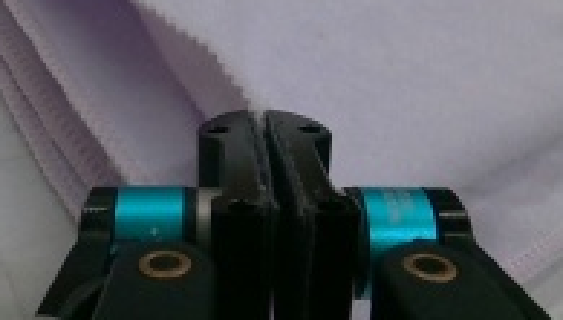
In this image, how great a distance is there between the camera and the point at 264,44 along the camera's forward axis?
188mm

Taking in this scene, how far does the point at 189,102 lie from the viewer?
0.158 m

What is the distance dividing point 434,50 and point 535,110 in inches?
1.45

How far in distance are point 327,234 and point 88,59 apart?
0.099m

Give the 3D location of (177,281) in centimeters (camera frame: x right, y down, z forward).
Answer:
(-1.1, 1.3, 6.7)

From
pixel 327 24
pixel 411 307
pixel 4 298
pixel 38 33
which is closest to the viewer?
pixel 411 307

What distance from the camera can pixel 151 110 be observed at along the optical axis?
0.152 metres

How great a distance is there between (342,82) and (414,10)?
0.056m

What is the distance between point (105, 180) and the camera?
0.136m

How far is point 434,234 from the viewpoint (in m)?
0.084

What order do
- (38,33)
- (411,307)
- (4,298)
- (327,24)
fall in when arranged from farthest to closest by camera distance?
1. (327,24)
2. (38,33)
3. (4,298)
4. (411,307)

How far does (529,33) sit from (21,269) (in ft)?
0.654

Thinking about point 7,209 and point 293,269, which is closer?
point 293,269

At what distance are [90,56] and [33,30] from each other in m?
0.016

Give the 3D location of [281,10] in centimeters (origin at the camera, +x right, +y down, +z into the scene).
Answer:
(-0.1, -4.9, 20.2)

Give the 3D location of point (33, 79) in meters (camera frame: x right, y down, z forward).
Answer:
(-0.063, -0.020, 0.152)

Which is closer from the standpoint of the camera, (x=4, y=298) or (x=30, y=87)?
(x=4, y=298)

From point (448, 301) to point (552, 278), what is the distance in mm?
137

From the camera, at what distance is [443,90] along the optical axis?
0.204 metres

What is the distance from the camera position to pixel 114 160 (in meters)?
0.124

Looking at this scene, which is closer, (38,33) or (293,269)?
(293,269)

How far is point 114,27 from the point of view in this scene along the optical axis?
0.163 m

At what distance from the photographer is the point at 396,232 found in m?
0.083
